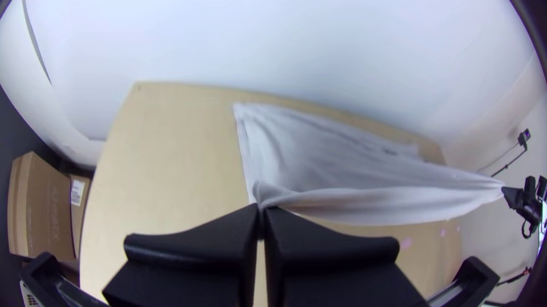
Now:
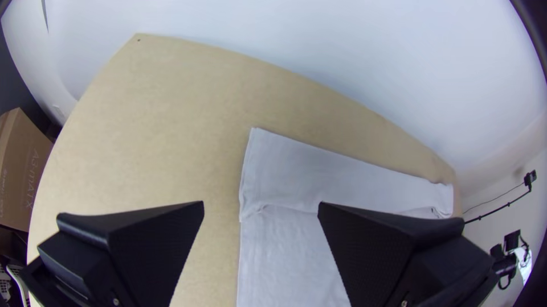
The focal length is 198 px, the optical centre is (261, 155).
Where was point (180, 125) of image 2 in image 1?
[188, 154]
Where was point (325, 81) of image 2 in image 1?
[295, 95]
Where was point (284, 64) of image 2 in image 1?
[258, 88]
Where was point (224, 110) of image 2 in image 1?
[217, 137]
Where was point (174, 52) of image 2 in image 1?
[171, 96]
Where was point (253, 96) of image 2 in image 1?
[236, 122]
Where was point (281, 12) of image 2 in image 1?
[246, 50]
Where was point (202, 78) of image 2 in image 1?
[196, 115]
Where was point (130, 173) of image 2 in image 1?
[159, 193]
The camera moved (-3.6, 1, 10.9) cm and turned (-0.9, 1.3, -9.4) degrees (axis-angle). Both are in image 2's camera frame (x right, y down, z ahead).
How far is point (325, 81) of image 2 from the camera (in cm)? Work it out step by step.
Match in image 1: (295, 95)
Lens distortion: too large to triangulate
Estimated depth ~ 40.3 cm
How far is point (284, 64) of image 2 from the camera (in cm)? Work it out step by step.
Match in image 1: (258, 88)
Lens distortion: too large to triangulate
Estimated depth ~ 37.9 cm
